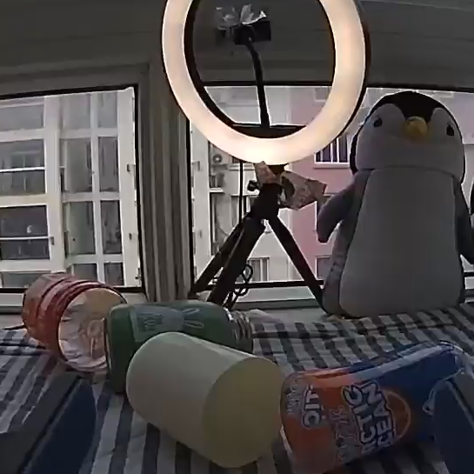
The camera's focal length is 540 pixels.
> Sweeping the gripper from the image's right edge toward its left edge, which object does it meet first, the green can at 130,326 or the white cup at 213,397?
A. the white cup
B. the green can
A
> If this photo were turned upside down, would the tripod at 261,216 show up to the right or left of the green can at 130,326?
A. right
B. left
B
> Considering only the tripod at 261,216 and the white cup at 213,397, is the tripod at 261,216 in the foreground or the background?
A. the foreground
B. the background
B
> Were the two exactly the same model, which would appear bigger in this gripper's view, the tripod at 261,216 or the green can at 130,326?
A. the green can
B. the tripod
A
